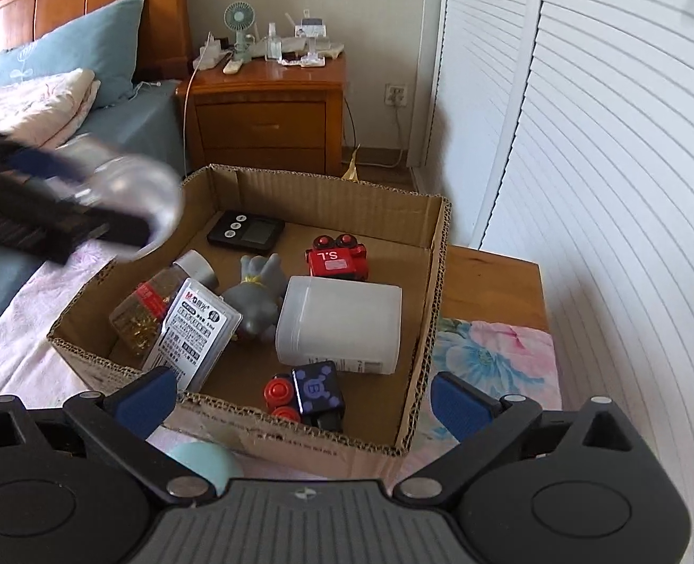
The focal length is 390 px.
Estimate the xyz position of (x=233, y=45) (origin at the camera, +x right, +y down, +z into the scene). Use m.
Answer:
(-0.357, -0.792, 1.108)

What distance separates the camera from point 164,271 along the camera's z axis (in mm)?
287

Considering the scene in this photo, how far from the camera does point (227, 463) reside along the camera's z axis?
0.229 meters

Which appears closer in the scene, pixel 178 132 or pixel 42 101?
pixel 42 101

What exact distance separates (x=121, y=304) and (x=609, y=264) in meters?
0.486

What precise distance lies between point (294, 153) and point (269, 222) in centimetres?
80.8

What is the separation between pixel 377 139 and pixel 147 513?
1.599 meters

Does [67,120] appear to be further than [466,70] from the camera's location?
No

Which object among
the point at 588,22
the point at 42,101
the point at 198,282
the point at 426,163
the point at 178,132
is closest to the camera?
the point at 198,282

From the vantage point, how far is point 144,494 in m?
0.049

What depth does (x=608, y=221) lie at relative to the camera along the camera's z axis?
379 millimetres

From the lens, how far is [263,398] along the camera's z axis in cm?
27.1

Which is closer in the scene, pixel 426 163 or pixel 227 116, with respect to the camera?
pixel 227 116

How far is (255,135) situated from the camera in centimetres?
107.8

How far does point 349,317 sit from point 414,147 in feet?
4.579

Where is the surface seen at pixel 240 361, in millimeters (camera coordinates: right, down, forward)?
(-80, 61, 289)

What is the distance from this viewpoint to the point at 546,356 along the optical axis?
0.320 m

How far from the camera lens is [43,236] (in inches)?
3.99

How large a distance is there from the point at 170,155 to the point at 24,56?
2.345 ft

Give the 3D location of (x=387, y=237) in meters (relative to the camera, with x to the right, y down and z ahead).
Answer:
(0.042, -0.045, 0.398)

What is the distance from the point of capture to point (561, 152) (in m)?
0.474

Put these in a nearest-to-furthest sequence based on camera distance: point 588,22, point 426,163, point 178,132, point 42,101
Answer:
point 588,22 < point 42,101 < point 178,132 < point 426,163

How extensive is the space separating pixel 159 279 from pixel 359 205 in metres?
0.199
